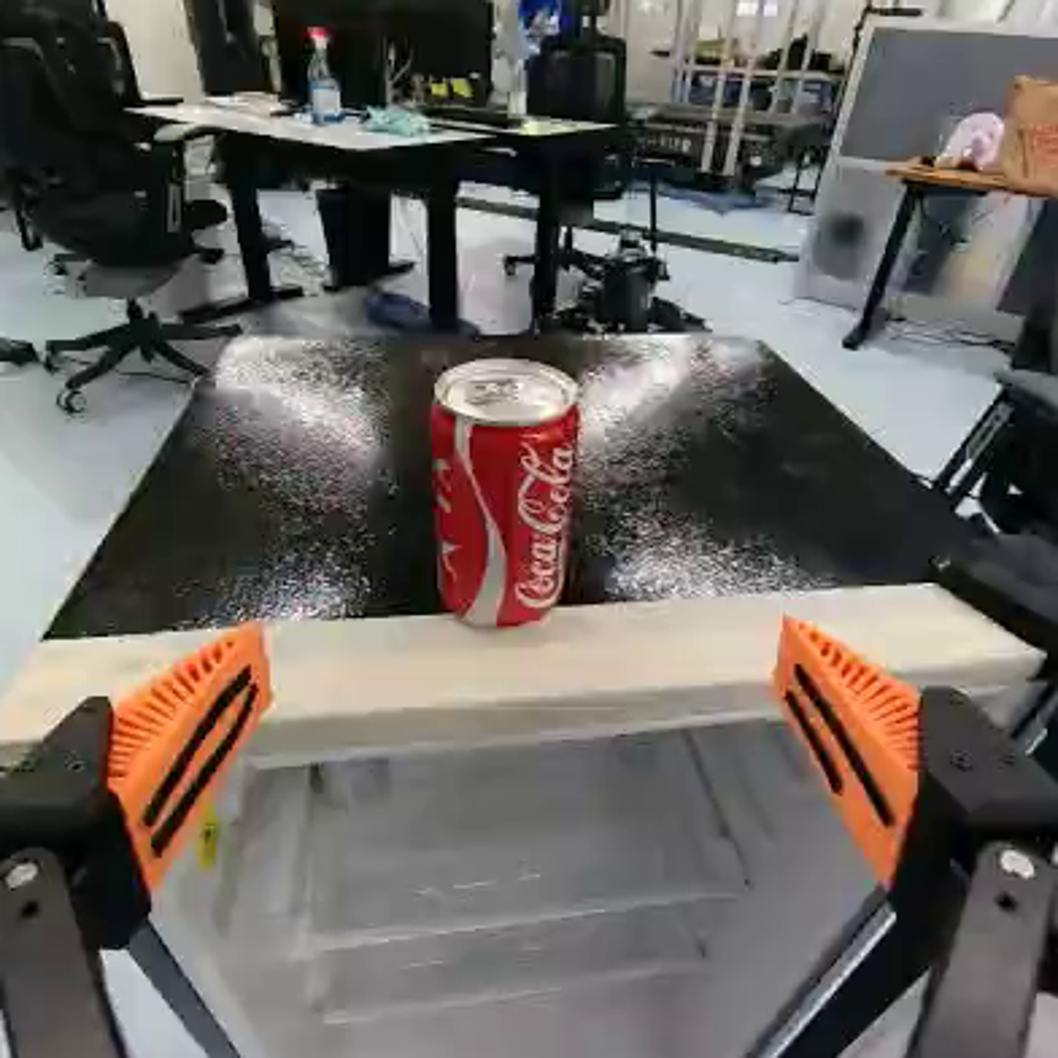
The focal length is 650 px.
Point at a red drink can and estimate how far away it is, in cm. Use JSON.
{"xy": [506, 514], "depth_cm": 24.6}
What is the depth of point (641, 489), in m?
0.379
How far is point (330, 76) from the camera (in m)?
1.937
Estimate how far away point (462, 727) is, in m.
0.249
